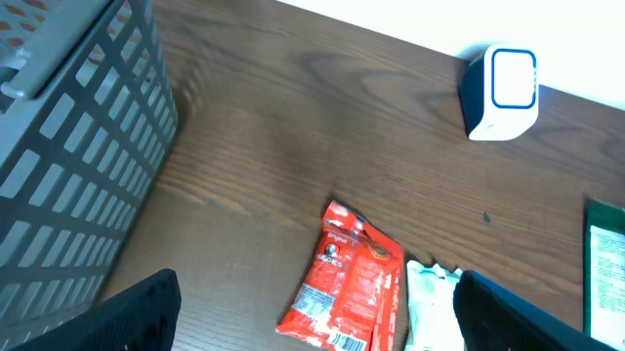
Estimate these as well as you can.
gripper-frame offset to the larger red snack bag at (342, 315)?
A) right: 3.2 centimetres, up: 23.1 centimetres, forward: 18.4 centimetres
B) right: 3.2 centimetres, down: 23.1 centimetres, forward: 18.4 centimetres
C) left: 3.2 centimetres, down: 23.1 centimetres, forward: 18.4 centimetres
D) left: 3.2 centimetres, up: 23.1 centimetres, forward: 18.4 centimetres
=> B)
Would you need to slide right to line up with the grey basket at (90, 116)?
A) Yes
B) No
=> B)
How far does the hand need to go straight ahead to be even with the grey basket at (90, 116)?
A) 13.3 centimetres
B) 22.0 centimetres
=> A)
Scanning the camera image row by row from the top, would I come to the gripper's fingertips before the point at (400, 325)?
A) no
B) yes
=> B)
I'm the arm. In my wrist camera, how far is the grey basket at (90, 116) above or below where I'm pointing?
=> up: 1.6 centimetres
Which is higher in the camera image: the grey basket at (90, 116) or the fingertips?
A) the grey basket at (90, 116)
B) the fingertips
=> A)
